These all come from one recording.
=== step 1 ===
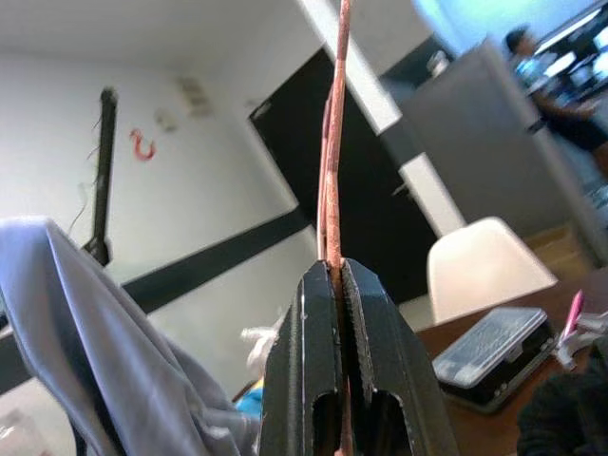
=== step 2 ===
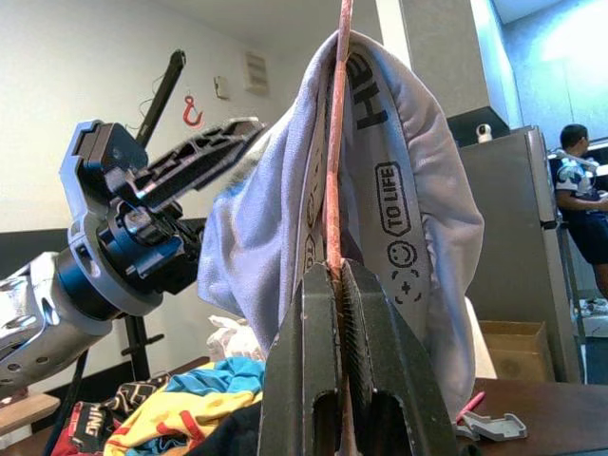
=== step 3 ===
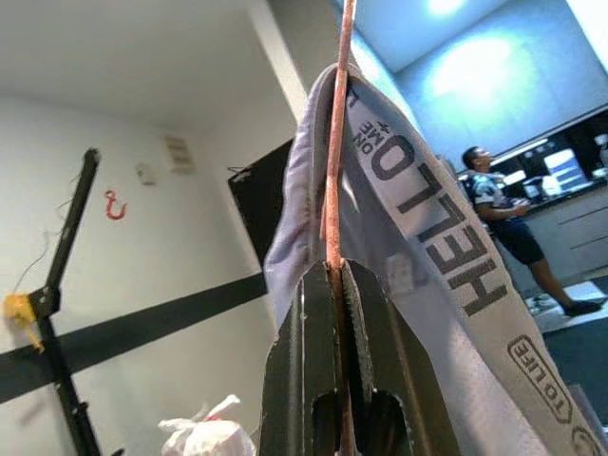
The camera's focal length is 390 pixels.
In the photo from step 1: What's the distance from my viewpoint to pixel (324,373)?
0.067 m
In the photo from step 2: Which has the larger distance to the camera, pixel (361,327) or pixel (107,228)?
pixel (107,228)
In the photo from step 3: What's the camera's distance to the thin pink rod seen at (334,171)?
0.129 m
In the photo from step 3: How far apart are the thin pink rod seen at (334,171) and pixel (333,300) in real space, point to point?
0.058 m
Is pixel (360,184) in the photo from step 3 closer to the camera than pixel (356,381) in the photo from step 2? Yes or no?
no
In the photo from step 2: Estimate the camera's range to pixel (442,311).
0.174 m
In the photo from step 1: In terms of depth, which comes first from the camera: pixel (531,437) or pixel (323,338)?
pixel (323,338)
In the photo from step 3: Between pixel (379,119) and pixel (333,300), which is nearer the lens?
pixel (333,300)
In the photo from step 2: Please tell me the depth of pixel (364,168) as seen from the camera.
0.160 m
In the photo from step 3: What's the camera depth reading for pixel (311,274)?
0.090 m
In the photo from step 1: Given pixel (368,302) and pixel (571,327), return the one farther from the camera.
pixel (571,327)
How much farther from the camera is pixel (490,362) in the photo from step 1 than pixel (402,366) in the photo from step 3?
0.418 m
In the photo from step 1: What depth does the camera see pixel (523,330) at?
0.507 m
